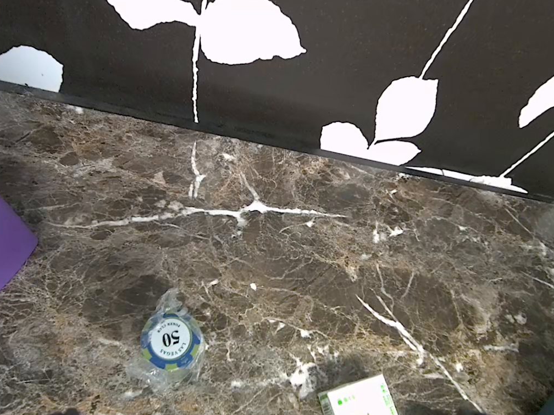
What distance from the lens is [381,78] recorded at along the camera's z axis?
1.368ft

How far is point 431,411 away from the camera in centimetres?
32.0

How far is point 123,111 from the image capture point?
1.407ft

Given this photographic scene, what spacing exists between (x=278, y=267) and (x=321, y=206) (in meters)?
0.092

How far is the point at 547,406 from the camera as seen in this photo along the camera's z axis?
1.067ft

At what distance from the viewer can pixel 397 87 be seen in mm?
425

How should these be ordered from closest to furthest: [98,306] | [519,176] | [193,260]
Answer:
[98,306]
[193,260]
[519,176]

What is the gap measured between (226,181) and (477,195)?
33.5 cm

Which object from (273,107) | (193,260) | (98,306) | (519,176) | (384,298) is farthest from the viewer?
(519,176)

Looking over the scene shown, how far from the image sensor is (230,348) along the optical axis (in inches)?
12.08

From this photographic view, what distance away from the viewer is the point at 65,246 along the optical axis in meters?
0.318

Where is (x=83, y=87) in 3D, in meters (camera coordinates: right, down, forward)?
(-0.222, -0.129, 0.429)

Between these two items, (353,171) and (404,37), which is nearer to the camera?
(404,37)

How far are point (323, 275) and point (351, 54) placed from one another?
21.9cm

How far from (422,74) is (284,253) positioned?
0.239m

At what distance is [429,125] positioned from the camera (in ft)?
1.533

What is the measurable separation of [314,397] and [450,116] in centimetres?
34.6

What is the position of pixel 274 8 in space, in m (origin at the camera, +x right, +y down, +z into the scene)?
(-0.003, -0.177, 0.359)

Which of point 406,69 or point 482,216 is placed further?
point 482,216

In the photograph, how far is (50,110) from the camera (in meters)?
0.392

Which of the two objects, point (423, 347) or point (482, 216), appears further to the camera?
point (482, 216)

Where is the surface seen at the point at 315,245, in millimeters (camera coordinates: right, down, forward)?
(39, 38, 385)

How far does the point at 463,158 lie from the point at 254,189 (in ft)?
0.991
